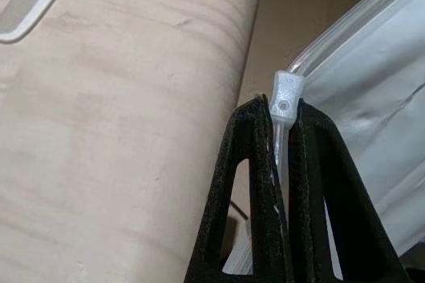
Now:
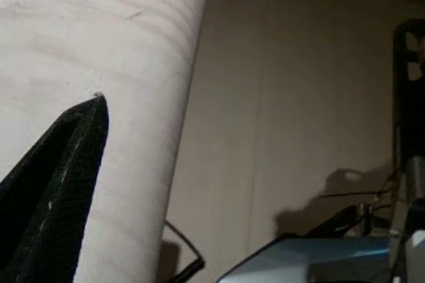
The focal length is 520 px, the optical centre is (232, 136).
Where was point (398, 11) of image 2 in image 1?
out of view
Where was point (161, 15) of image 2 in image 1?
[210, 22]
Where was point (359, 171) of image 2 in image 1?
hidden
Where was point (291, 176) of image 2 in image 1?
hidden
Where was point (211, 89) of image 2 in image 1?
[272, 62]
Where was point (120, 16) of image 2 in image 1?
[168, 24]
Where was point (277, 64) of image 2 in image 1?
hidden
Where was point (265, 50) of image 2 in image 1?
[330, 20]
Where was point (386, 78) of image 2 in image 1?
out of view
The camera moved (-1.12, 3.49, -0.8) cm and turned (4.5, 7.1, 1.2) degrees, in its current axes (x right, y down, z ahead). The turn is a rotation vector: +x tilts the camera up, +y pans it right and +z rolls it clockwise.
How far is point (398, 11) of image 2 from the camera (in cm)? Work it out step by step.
In image 1: out of view, so can't triangulate
Estimated depth ≈ 164.6 cm
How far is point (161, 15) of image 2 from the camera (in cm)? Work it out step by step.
In image 1: (210, 22)
Lens distortion: small
Without the rotation = (210, 22) rotated by (-4.5, -7.1, -1.2) degrees = (144, 64)
Parallax in y = 64 - 15 = 49 px
Pixels from centre = 64 - 136 = -72 px
Depth = (focal length × move down - pixels from centre × move ahead) / parallax = (520 × 3.49 - (-72) × (-0.8)) / 49 = (1814.8 - 57.6) / 49 = 1757.2 / 49 = 35.9 cm
